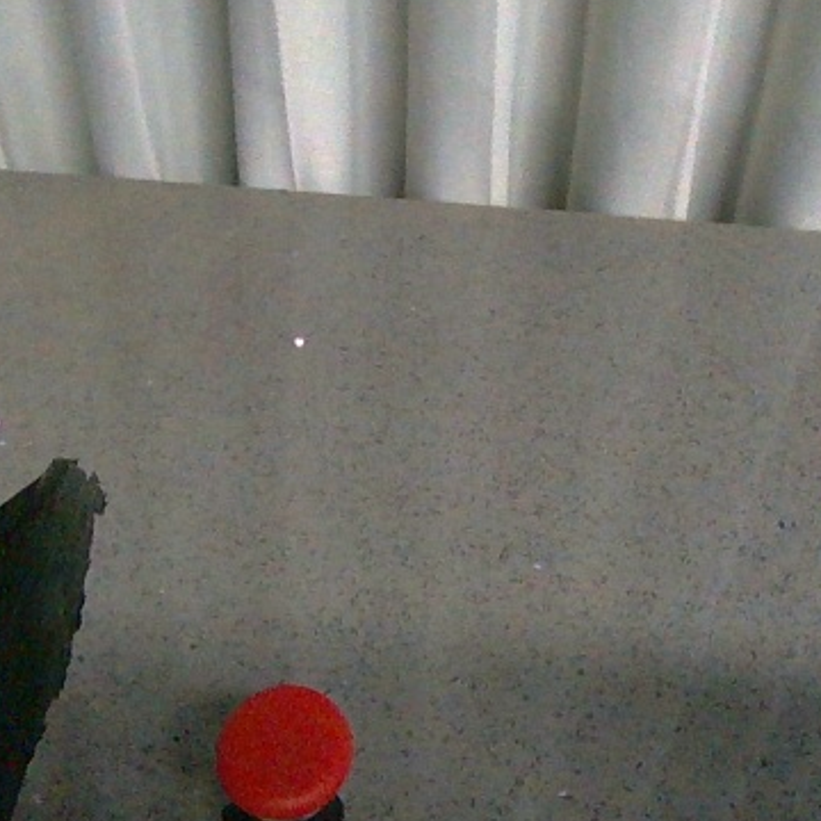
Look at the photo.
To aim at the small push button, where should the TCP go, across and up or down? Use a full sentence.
To face the small push button head-on, the hand should translate 1.3 inches to the left and 6.3 inches down.
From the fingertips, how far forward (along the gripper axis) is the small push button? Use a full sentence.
Moving straight along its axis, the tool tip reaches the level of the small push button after 3.0 inches.
